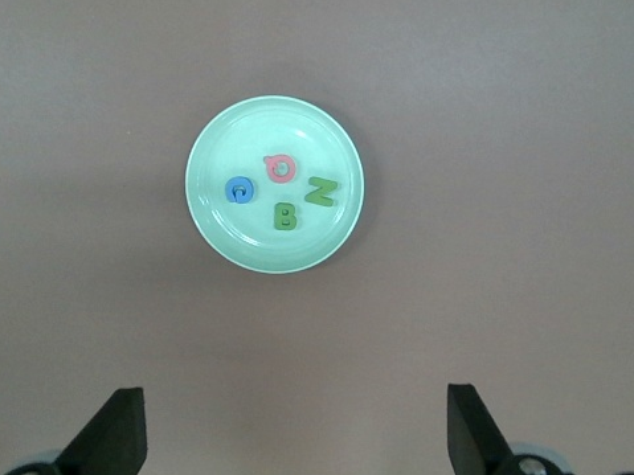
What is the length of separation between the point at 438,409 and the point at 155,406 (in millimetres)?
359

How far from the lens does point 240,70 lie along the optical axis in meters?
0.565

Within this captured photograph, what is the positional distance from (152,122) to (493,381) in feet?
1.674

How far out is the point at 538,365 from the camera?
2.035 ft

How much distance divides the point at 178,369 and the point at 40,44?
418mm

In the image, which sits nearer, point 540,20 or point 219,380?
point 540,20

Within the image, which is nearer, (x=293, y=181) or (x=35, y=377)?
(x=293, y=181)

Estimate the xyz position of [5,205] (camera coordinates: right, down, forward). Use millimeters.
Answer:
(-375, -39, 622)

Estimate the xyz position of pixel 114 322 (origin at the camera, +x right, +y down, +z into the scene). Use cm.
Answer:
(-25.1, 10.4, 64.7)

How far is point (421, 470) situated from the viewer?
26.20 inches

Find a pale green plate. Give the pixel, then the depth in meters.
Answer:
(220, 230), 0.595 meters

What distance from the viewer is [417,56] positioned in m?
0.547

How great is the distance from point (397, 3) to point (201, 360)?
1.577 feet

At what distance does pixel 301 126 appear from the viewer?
570 millimetres

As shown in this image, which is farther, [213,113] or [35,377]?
[35,377]

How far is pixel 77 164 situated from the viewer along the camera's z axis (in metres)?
0.603

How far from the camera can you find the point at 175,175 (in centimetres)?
59.7

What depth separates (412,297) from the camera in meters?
0.611
